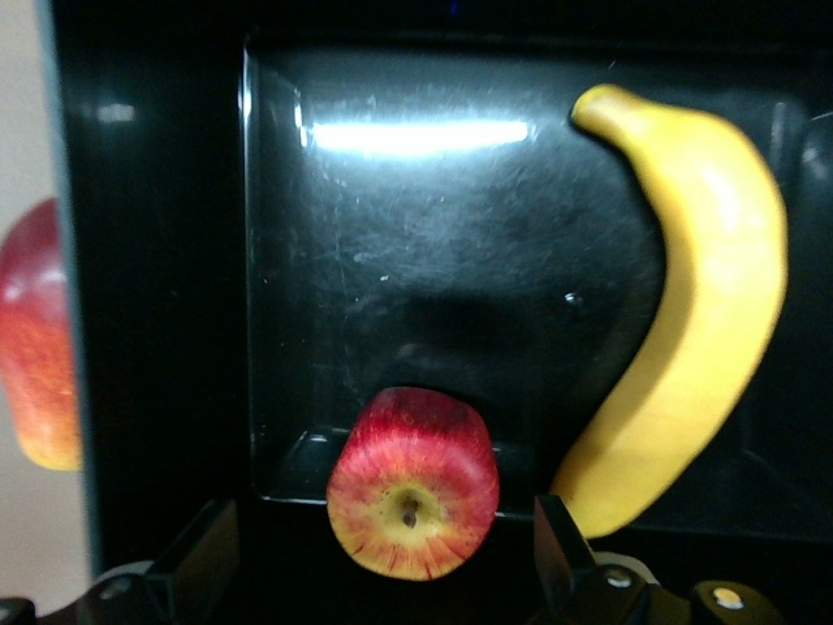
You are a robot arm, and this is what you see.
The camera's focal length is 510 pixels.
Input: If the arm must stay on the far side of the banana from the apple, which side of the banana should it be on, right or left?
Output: Right.
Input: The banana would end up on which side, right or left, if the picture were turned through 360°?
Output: Right.
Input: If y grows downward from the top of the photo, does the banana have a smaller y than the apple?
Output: Yes.
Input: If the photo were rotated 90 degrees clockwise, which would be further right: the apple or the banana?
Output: The banana.
